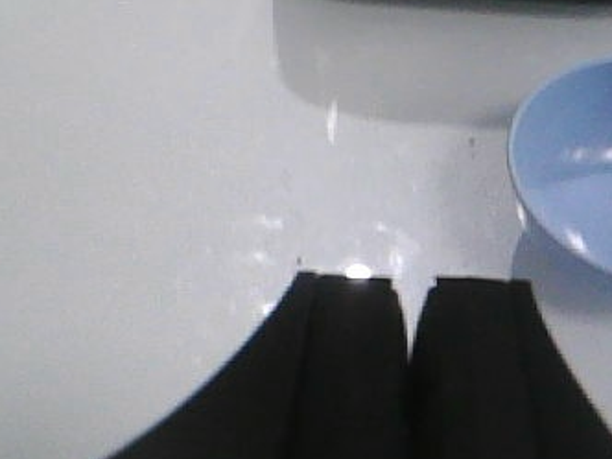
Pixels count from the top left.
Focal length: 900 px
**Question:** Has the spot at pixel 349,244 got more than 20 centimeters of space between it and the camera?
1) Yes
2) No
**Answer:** 1

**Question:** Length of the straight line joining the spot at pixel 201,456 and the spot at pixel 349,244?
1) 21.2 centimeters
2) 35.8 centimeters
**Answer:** 2

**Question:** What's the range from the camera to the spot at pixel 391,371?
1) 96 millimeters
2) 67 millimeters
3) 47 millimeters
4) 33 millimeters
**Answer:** 1

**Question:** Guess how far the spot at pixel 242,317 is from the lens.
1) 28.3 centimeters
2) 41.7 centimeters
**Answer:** 2

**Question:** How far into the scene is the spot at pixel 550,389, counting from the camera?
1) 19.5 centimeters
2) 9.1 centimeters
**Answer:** 2

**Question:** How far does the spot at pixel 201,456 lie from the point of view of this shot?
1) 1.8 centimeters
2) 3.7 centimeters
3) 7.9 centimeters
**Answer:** 3

